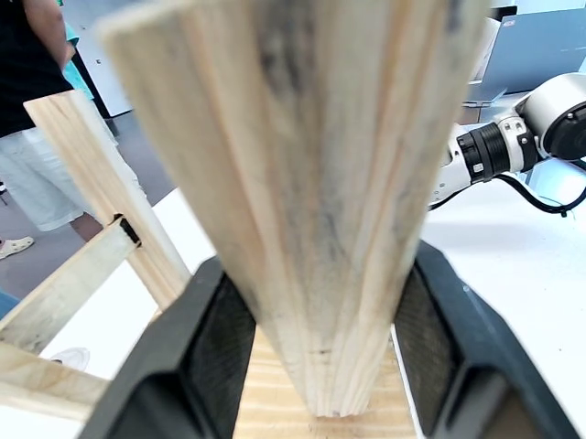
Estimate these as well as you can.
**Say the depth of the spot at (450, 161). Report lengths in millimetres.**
I'd say 309 millimetres.

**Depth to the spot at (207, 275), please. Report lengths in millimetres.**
I'd say 67 millimetres.

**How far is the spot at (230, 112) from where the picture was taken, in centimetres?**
Close to 4.8 centimetres.

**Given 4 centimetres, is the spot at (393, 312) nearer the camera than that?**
No.

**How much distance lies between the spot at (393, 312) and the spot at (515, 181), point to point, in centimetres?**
Roughly 34.5 centimetres.

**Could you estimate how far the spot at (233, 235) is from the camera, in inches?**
Close to 2.3 inches.

